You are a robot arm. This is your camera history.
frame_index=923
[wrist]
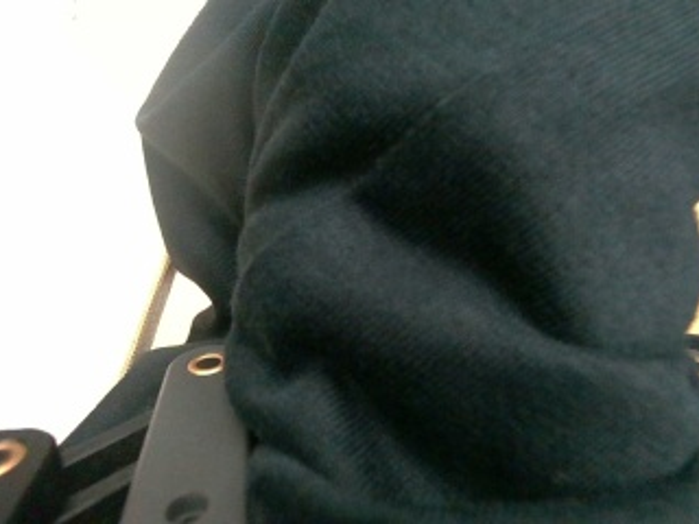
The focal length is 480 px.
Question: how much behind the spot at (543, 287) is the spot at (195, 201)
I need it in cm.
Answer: 6.9 cm

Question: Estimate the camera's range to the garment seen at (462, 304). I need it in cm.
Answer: 5.9 cm

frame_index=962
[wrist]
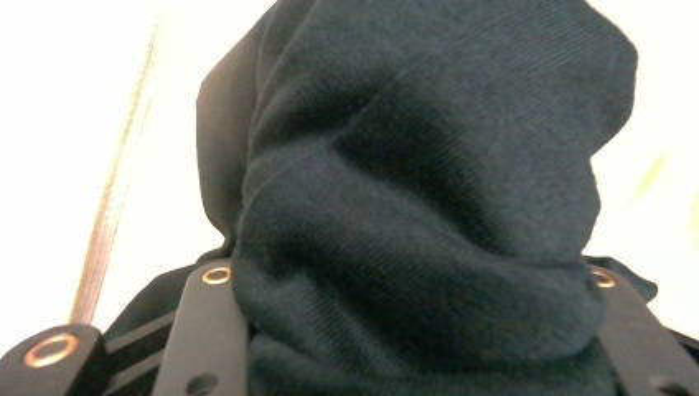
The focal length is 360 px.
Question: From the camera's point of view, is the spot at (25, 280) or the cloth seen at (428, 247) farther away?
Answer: the spot at (25, 280)

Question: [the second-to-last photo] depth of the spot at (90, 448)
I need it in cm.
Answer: 7.4 cm

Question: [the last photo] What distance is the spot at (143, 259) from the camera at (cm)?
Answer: 16.0 cm

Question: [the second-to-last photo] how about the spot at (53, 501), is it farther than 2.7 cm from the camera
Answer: yes

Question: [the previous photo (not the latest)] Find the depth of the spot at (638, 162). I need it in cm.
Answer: 5.8 cm

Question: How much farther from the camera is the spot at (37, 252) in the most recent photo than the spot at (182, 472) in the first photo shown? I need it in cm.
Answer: 9.0 cm

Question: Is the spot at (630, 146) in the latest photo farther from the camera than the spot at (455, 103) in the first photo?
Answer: yes

